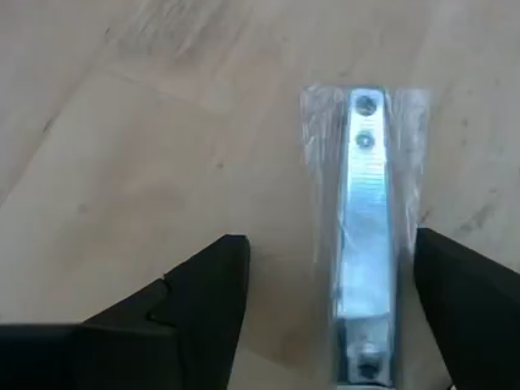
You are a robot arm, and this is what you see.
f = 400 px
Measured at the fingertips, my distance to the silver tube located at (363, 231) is 0.016 m.
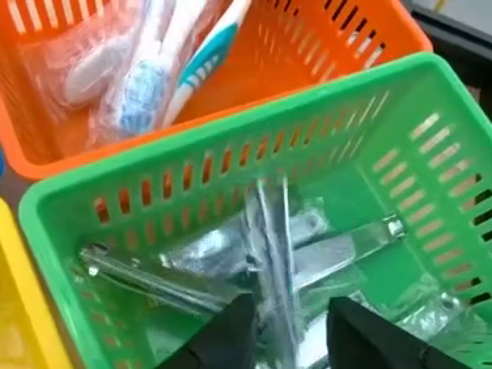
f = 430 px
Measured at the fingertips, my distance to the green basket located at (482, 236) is 0.096 m.
